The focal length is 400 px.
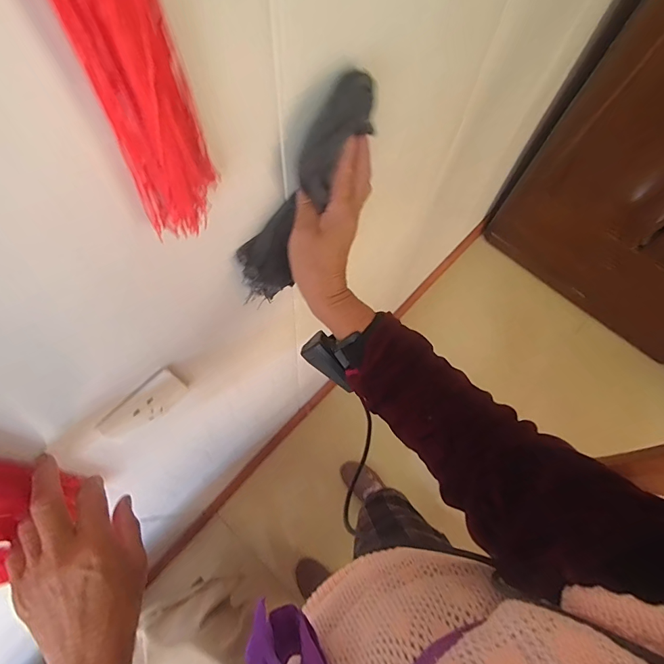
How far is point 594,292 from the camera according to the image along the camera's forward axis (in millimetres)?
1454

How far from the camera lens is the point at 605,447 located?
1.503 metres

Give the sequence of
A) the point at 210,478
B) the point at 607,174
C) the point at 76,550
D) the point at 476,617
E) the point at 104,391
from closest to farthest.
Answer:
the point at 476,617 < the point at 76,550 < the point at 104,391 < the point at 210,478 < the point at 607,174

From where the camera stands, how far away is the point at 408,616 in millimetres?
268

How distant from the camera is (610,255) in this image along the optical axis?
1310 mm

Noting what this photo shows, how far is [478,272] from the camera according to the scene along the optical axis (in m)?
1.675

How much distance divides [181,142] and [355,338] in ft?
0.740

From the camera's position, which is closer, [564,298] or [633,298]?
[633,298]

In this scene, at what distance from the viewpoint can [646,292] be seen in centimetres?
132.7

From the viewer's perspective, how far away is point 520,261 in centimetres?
159.6

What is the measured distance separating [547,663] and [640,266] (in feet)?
4.780

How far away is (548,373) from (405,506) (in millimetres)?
1132

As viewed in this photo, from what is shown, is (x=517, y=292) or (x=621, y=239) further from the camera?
(x=517, y=292)

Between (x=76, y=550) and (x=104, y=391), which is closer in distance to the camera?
(x=76, y=550)

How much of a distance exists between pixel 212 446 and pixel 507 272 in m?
1.384

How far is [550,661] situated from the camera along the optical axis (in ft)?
0.583

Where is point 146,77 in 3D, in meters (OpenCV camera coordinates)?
(-0.079, -0.108, 0.167)

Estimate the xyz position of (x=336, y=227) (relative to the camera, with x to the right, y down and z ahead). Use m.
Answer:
(0.004, -0.092, 0.350)

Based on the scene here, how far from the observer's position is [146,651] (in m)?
0.685

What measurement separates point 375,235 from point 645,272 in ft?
3.062

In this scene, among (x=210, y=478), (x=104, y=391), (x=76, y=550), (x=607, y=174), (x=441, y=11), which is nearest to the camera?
(x=76, y=550)

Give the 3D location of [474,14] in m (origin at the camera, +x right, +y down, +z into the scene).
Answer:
(0.190, -0.424, 0.527)

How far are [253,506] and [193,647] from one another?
4.676ft
